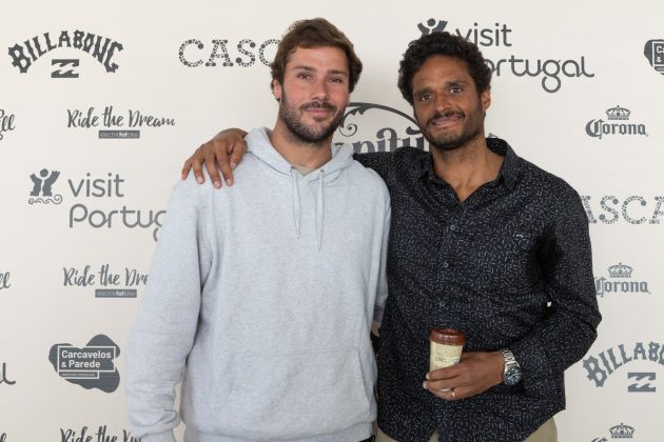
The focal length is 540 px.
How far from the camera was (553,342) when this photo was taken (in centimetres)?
120

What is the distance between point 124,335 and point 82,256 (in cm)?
30

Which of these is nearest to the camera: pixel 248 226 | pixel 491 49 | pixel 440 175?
pixel 248 226

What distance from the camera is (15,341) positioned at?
1789 mm

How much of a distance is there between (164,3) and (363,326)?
1.29 meters

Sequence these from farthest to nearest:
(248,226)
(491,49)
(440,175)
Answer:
1. (491,49)
2. (440,175)
3. (248,226)

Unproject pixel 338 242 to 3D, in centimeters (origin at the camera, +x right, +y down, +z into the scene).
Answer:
(2, 5, 121)

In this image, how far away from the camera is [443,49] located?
1.41m

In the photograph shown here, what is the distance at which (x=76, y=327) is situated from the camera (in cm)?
181

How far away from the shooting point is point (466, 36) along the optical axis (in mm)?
1799

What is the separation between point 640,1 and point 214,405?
1.84 m

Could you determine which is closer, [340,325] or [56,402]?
[340,325]

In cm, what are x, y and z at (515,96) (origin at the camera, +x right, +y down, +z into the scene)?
(62, -42, 182)

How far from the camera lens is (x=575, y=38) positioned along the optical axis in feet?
5.92

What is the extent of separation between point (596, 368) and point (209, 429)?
1332 mm

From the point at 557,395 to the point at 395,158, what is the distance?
2.31 feet

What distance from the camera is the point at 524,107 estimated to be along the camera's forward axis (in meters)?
1.82

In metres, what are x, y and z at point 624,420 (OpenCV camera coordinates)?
(0.98, 0.67, 1.81)

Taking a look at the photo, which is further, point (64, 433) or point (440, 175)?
point (64, 433)

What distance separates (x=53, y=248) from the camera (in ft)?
5.88

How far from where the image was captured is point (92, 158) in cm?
180

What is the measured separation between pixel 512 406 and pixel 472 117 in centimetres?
69

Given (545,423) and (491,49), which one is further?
(491,49)
